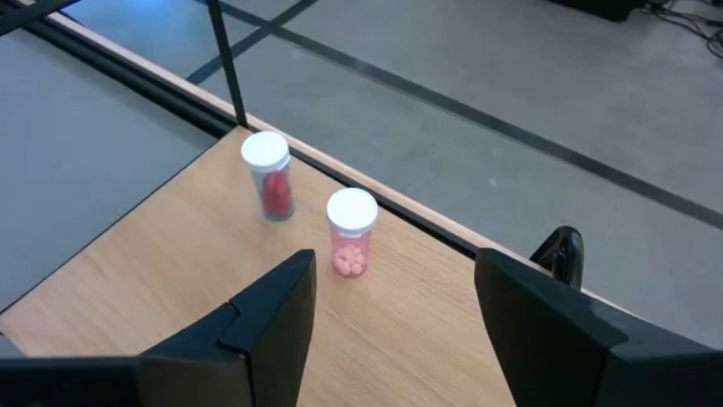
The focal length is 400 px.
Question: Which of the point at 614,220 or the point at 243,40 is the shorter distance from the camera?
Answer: the point at 614,220

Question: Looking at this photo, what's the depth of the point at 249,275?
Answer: about 0.25 m

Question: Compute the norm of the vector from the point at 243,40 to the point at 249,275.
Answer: about 1.89 m

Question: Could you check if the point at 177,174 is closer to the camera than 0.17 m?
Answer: no

